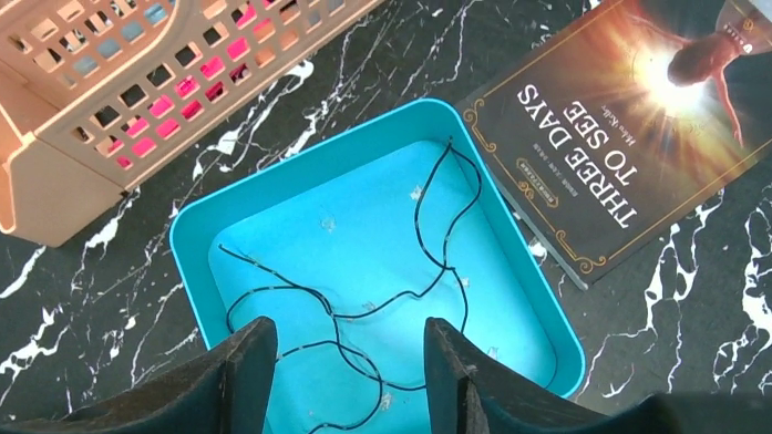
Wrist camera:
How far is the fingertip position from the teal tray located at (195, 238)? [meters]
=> The separation between the fingertips and the teal tray located at (195, 238) measures 0.189 meters.
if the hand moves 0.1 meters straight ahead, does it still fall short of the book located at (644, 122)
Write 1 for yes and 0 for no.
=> 1
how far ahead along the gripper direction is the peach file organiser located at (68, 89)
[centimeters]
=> The approach-axis offset between the TCP and the peach file organiser located at (68, 89) is 23.7 centimeters.
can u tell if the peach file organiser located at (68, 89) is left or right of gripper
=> Relative to my fingers, the peach file organiser located at (68, 89) is on my left.
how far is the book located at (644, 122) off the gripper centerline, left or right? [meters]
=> Centering the tool tip on the book located at (644, 122) calls for a sideways translation of 0.188 meters to the right.
